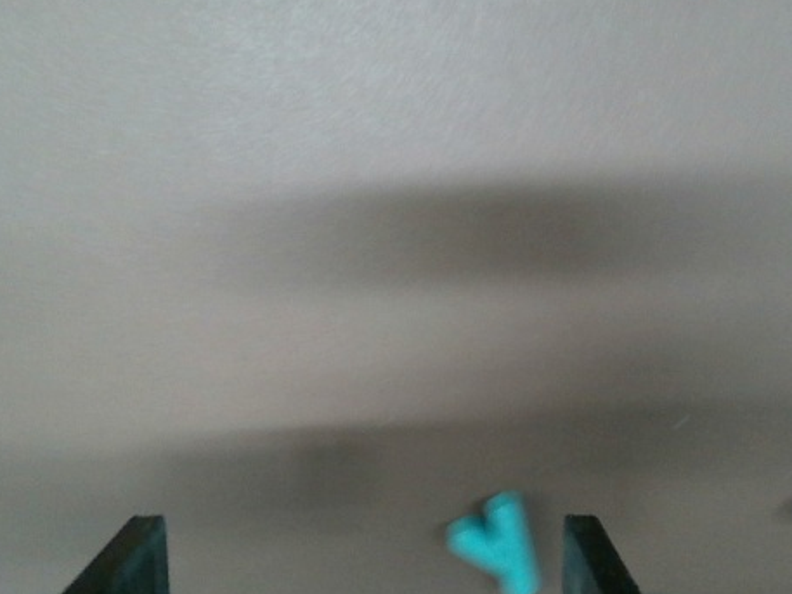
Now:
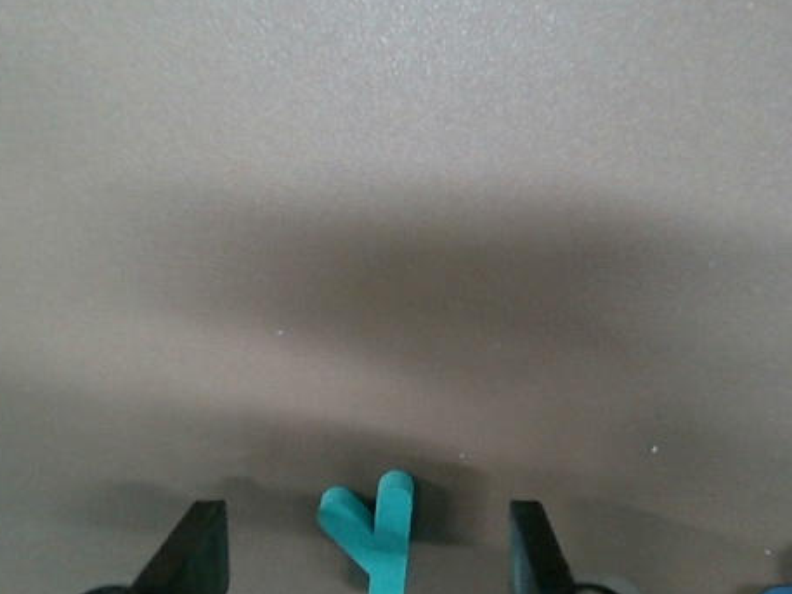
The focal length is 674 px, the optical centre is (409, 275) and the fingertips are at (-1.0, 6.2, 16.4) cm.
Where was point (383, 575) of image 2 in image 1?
[513, 572]
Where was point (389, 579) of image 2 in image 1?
[519, 573]
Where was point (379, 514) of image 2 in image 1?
[496, 528]
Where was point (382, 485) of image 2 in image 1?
[493, 507]
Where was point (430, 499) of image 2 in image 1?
[535, 502]
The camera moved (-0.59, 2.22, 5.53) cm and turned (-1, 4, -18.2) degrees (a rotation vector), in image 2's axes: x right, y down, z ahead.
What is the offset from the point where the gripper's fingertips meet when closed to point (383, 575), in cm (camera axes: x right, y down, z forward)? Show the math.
Match in image 1: (513, 572)
Lens distortion: small
Without the rotation = (513, 572) rotated by (1, -4, 18.2) degrees = (371, 567)
Parallax in x = 371 − 383 = -12 px
Pixels from centre = 371 − 409 = -38 px
Depth = (focal length × move right − pixels from centre × move ahead) / parallax = (674 × (-0.59) − (-38) × 5.53) / (-12) = (-397.66 − (-210.14)) / (-12) = -187.52 / (-12) = 15.6 cm
Right of the camera = (x − centre x) × depth / focal length = (383 − 409) × 15.6 / 674 = -0.6 cm
Down from the camera = (y − centre y) × depth / focal length = (575 − 275) × 15.6 / 674 = 6.9 cm
Offset = (right, down, depth) − fingertips = (-0.6, 6.9, 15.6) − (-1.0, 6.2, 16.4) = (0.4, 0.7, -0.8) cm
Between the fingers? yes
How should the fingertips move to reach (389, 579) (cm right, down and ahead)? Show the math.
Match in image 1: (519, 573)
Lens distortion: small
Without the rotation = (519, 573) rotated by (1, -4, 18.2) degrees = (376, 570)
Parallax in x = 376 − 389 = -13 px
Pixels from centre = 376 − 409 = -33 px
Depth = (focal length × move right − pixels from centre × move ahead) / parallax = (674 × (-0.59) − (-33) × 5.53) / (-13) = (-397.66 − (-182.49)) / (-13) = -215.17 / (-13) = 16.6 cm
Right of the camera = (x − centre x) × depth / focal length = (389 − 409) × 16.6 / 674 = -0.5 cm
Down from the camera = (y − centre y) × depth / focal length = (579 − 275) × 16.6 / 674 = 7.5 cm
Offset = (right, down, depth) − fingertips = (-0.5, 7.5, 16.6) − (-1.0, 6.2, 16.4) = (0.5, 1.3, 0.2) cm
Between the fingers? maybe
